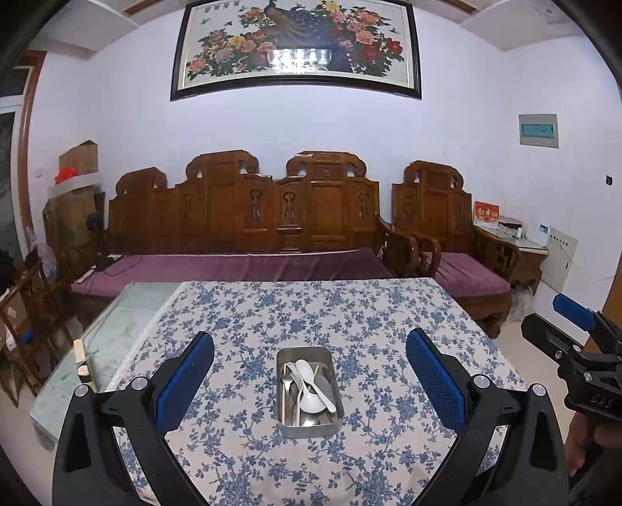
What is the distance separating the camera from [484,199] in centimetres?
154.4

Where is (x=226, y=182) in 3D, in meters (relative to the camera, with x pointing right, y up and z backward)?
(-0.564, 0.547, -1.459)

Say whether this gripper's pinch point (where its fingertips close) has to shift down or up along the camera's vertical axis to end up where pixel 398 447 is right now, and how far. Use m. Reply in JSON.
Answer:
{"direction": "down", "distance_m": 0.309}

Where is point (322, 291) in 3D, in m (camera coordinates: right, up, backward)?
(0.045, -0.097, -0.879)

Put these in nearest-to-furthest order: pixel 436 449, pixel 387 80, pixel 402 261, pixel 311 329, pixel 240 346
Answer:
1. pixel 436 449
2. pixel 240 346
3. pixel 311 329
4. pixel 402 261
5. pixel 387 80

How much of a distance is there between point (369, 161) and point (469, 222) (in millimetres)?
921

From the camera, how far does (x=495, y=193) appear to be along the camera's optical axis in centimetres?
153.5

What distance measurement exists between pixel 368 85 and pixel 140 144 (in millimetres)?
1742

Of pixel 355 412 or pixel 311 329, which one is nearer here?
pixel 355 412

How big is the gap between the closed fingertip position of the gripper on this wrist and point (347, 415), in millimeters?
398

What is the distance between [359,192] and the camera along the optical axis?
151.6 centimetres

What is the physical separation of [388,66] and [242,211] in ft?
4.878

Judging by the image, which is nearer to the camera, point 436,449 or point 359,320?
point 436,449

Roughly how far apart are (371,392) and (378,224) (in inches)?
47.67

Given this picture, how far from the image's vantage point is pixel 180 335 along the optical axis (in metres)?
0.611

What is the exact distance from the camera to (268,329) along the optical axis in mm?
671

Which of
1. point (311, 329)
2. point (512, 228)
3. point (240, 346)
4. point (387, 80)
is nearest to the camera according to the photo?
point (240, 346)

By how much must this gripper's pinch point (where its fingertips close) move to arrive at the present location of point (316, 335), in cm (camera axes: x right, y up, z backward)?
(1.6, -16.2, -52.0)

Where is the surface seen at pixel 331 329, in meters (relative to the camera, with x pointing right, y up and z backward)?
(0.062, -0.186, -0.678)

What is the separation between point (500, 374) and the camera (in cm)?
44.6

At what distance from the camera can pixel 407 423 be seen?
38.0cm

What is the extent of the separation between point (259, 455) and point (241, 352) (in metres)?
0.292

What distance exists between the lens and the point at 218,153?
4.592 feet

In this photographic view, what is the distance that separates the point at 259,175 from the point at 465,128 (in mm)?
1641

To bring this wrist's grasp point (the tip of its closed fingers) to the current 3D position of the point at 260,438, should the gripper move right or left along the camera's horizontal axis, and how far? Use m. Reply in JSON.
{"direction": "left", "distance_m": 0.095}

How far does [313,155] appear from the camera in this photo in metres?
1.446

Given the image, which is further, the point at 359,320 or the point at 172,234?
the point at 172,234
